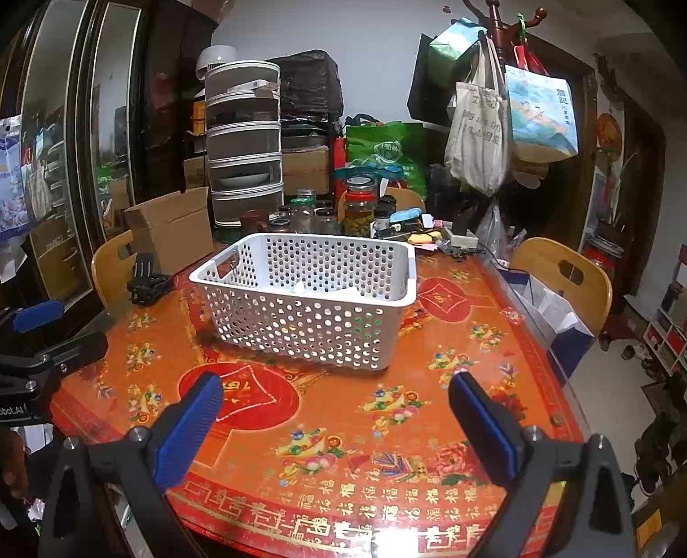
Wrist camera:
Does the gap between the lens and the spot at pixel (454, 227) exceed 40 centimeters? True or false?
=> True
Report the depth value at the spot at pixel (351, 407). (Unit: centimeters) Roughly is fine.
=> About 31 centimeters
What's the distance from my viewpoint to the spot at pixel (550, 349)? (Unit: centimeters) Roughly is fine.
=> About 38 centimeters
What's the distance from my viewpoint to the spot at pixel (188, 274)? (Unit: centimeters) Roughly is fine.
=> About 63 centimeters
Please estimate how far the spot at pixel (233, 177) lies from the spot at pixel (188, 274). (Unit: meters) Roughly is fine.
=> About 0.33 meters
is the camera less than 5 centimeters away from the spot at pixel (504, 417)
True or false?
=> False
